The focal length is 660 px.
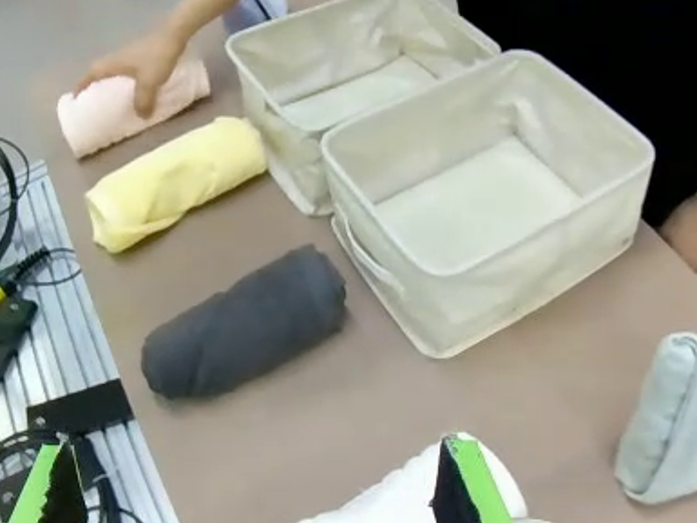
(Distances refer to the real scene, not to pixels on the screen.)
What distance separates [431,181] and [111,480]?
0.531m

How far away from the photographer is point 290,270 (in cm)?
63.3

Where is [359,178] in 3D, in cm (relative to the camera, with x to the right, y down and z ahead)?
(1.3, -9.1, 72.0)

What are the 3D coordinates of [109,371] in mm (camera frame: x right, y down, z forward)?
(-317, 149, 830)

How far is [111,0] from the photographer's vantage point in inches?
111.60

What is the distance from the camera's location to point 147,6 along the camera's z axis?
2.744 metres

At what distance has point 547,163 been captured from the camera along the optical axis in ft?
2.518

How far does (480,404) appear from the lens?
0.610 metres

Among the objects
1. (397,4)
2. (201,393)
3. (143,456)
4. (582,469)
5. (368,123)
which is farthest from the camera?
(397,4)

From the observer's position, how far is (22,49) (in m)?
2.676

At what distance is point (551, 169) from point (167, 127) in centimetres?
52.2

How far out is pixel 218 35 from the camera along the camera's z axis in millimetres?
1028

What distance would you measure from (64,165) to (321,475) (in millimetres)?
584

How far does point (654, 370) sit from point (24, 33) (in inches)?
123.77

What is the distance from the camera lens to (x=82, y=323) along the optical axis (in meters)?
0.883

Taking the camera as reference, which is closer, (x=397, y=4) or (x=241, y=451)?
(x=241, y=451)

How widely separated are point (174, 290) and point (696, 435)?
550mm

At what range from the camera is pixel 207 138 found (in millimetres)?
764

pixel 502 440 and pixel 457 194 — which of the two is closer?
pixel 502 440

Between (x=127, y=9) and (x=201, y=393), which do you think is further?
(x=127, y=9)

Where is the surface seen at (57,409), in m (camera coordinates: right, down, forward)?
(-0.377, 0.196, 0.785)

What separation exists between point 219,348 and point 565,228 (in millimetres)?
336

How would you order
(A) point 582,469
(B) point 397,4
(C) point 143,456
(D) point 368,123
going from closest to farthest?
(A) point 582,469
(D) point 368,123
(C) point 143,456
(B) point 397,4
